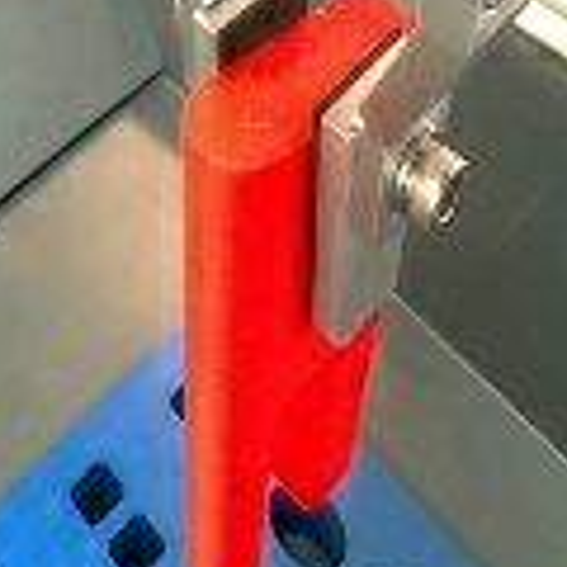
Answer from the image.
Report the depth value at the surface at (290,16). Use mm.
The camera is 139 millimeters from the surface at (290,16).

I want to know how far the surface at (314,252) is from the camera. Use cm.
13.3 centimeters or so.

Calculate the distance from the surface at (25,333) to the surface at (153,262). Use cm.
Somewhere around 9.3 centimeters.

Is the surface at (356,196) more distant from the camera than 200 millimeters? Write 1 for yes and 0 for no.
0

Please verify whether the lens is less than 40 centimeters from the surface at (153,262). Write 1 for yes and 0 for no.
0

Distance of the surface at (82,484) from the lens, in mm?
It's about 380 millimeters away.

